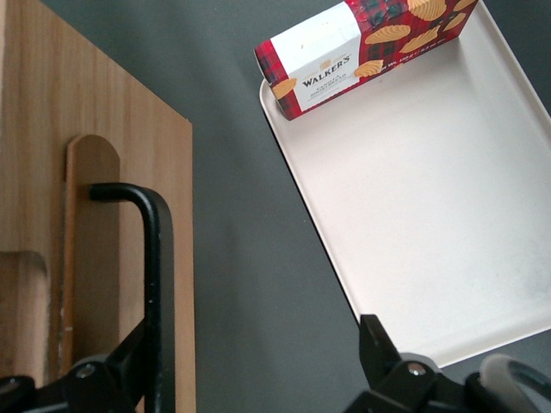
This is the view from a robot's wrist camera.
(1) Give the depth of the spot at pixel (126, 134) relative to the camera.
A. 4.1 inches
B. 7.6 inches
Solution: B.
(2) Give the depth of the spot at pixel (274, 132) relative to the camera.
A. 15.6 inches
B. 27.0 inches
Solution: A.
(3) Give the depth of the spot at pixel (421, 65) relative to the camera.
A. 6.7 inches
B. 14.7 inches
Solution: B.
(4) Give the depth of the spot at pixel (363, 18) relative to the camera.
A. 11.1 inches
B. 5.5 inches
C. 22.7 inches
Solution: A.
